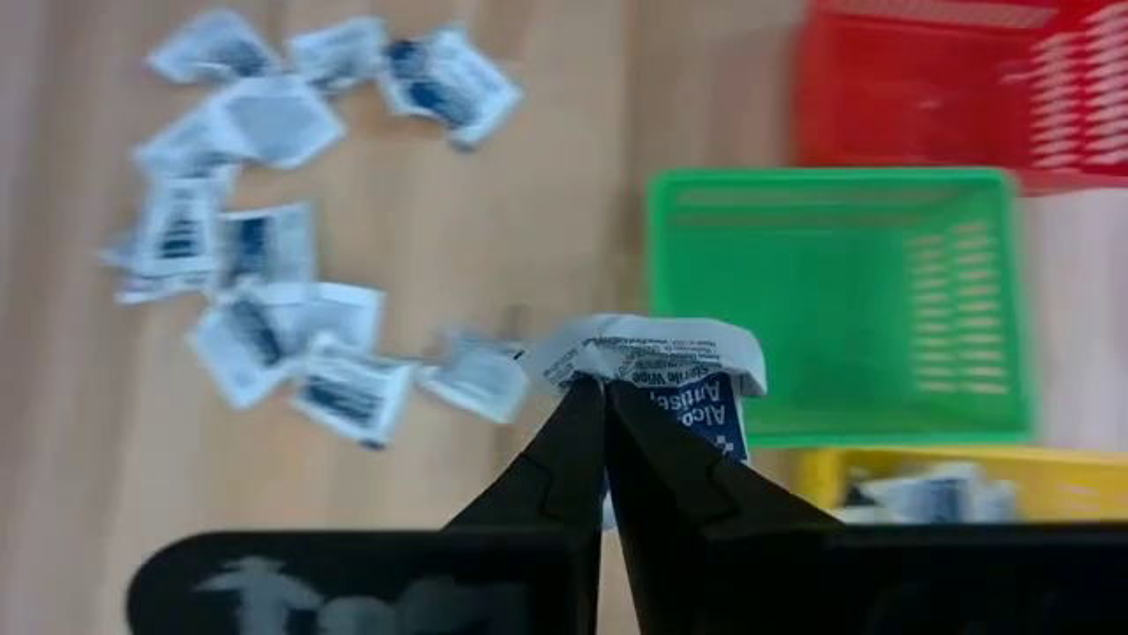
**Question:** Kindly provide the distance between the white printed packet near (279, 126) and the yellow bin near (1070, 484).
[a] 146.2 cm
[b] 41.6 cm
[c] 96.1 cm
[d] 63.2 cm
**Answer:** [b]

**Question:** Quick one: is the white printed packet near (279, 126) under 2 cm wide?
[a] Yes
[b] No
**Answer:** [b]

**Question:** The white printed packet near (279, 126) — depth?
[a] 12.4 cm
[b] 18.9 cm
[c] 28.6 cm
**Answer:** [c]

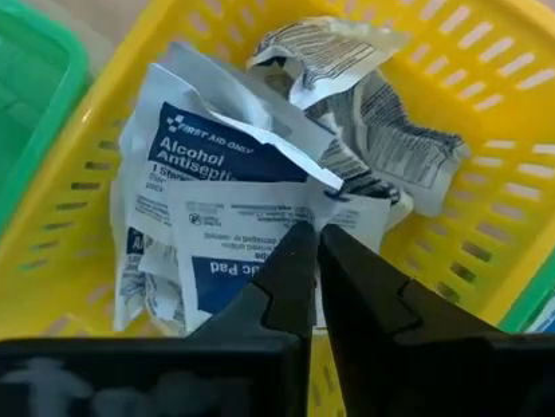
**Question:** Kindly provide the distance between the yellow bin near (504, 79) and the blue label near (200, 148).
[a] 9.1 cm
[b] 5.5 cm
[c] 15.1 cm
**Answer:** [a]

**Question:** The yellow bin near (504, 79) — depth?
[a] 18.1 cm
[b] 12.9 cm
**Answer:** [b]

